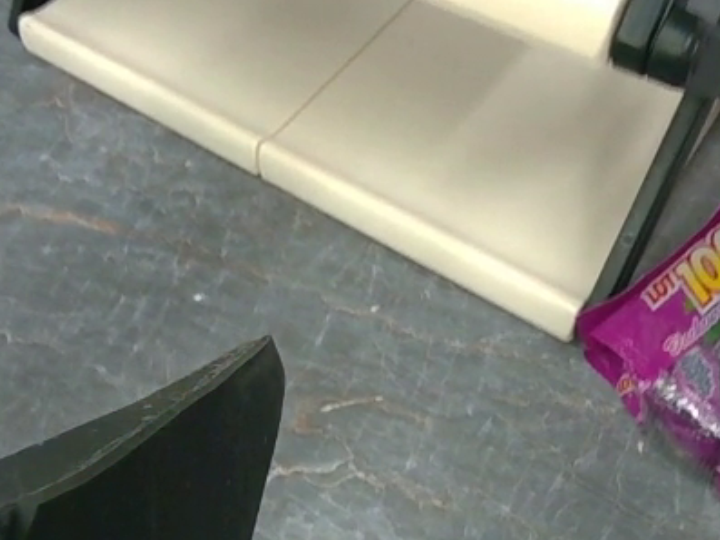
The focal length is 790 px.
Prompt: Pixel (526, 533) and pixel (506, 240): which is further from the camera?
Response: Pixel (506, 240)

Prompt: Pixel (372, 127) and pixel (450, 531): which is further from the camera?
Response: Pixel (372, 127)

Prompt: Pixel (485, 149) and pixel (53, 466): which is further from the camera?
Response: Pixel (485, 149)

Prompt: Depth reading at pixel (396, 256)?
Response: 48 centimeters

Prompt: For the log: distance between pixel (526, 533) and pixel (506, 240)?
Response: 16 centimeters

